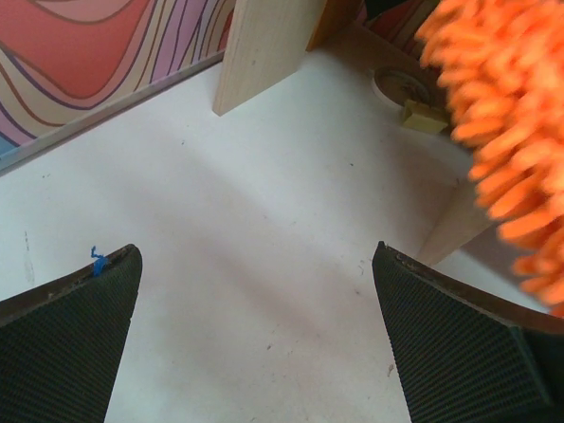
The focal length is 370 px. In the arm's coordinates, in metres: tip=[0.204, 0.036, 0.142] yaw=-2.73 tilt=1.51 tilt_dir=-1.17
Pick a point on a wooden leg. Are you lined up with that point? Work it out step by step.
Wooden leg: at (276, 14)
Going straight down, the gripper lands at: (203, 348)
Offset right in the image ≈ 0.026 m
Offset up in the image ≈ 0.271 m
Image right, in the arm's axes = (cos(yaw), sin(yaw)) = (cos(-2.73), sin(-2.73)) = (-0.916, -0.400)
Image up, in the arm's axes = (-sin(yaw), cos(yaw)) = (0.400, -0.916)
Move = offset right * image right + offset up * image up = 0.026 * (-0.916, -0.400) + 0.271 * (0.400, -0.916) = (0.085, -0.259) m
Goal = tip + move = (0.204, 0.036) + (0.085, -0.259) = (0.289, -0.223) m
Length of the move = sqrt(0.085^2 + (-0.259)^2) = 0.273 m
Lined up (within 0.02 m)? 0.273 >= 0.02, so no
